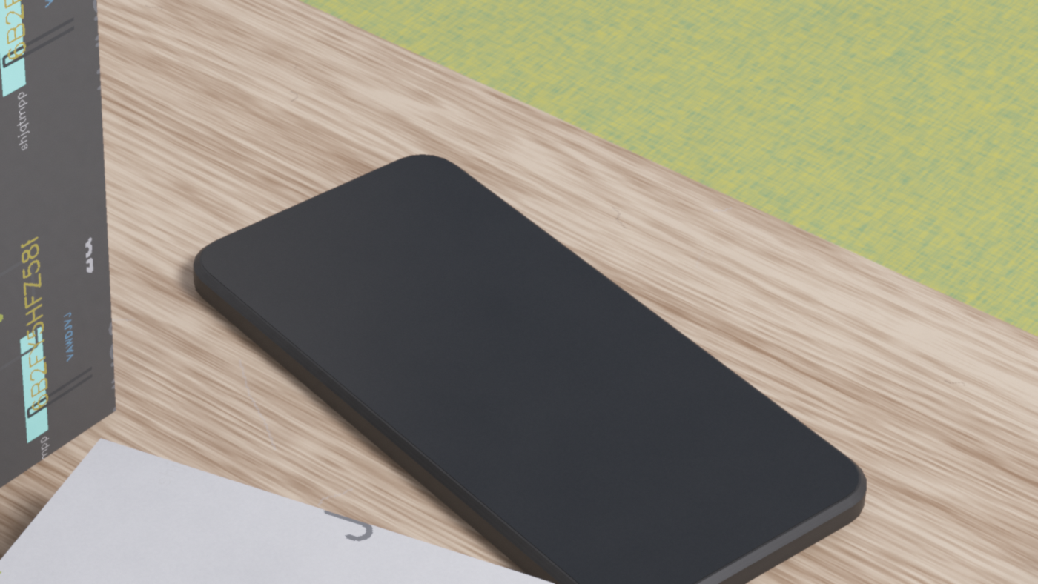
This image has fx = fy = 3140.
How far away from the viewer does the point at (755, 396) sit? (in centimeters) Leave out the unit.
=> 70.9
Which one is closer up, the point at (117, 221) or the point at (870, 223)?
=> point at (117, 221)
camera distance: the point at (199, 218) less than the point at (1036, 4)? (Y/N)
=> Y
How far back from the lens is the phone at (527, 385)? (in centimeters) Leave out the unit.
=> 70.9
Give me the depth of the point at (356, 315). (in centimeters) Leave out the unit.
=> 72.6
